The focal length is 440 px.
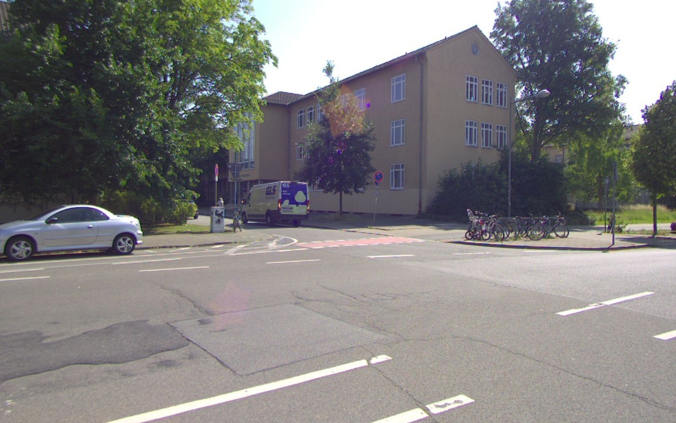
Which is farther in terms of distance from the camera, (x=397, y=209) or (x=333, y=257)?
(x=397, y=209)

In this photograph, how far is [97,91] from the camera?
46.4 ft

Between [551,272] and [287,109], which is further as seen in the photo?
[287,109]

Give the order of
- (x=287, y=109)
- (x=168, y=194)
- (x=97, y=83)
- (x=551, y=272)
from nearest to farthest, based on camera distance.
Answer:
(x=551, y=272) → (x=97, y=83) → (x=168, y=194) → (x=287, y=109)

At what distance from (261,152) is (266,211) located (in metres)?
26.6

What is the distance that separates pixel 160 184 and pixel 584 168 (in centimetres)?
5355

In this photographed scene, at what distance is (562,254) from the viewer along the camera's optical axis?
13041mm

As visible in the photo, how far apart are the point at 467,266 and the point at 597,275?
2447 millimetres

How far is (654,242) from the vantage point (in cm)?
1817

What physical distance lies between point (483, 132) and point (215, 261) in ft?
109

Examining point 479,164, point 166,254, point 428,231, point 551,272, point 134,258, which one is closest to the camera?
point 551,272

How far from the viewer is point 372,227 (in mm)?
23440

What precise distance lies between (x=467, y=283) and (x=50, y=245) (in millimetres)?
9890

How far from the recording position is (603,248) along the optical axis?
15.1 m

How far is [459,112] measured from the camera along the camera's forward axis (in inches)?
1433

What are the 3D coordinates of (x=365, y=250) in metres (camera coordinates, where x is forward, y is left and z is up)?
(12.43, -0.74, -1.06)

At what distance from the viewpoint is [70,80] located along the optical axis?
15294 mm

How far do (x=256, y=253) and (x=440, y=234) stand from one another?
10953 millimetres

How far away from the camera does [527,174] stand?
3037 cm

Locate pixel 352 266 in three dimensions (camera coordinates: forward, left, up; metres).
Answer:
(9.48, -0.30, -1.13)

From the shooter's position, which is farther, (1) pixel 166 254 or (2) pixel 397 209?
(2) pixel 397 209

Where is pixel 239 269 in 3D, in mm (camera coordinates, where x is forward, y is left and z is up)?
(8844, 2023, -1129)

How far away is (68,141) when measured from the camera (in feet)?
45.2
